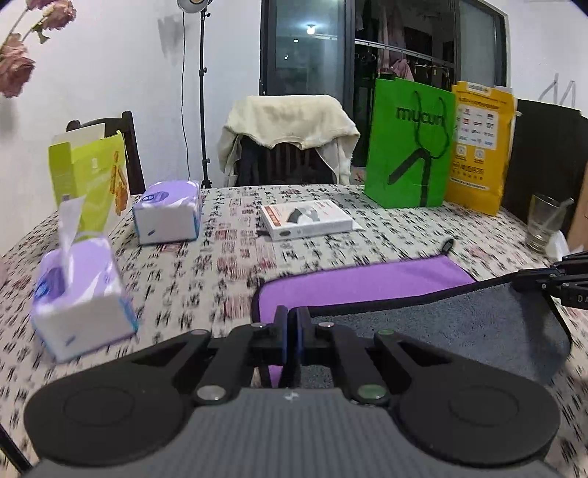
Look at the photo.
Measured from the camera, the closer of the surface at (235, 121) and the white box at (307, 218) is the white box at (307, 218).
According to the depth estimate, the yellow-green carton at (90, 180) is 33 cm from the camera.
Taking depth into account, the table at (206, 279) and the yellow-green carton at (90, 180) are 25 cm apart.
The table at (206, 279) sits 32 cm from the camera.
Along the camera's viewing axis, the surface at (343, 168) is 137 cm out.
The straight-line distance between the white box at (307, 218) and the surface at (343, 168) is 104 cm.
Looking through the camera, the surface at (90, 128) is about 36 cm away.
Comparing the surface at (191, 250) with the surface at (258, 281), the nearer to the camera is the surface at (258, 281).
